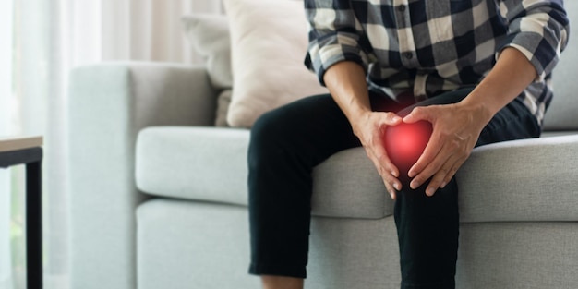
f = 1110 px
Is point (444, 177) nearer to the point the photo was taken from than the sofa cushion at (228, 172)? -> Yes
Taking point (521, 45) as the closer one, how much farther is point (213, 88)? -> Roughly 1.0 meters
What depth would a depth sensor at the camera report for point (261, 13)? -> Roughly 3.1 meters
How far from point (213, 88) is the sofa cushion at (228, 172)? -> Roughly 0.7 meters
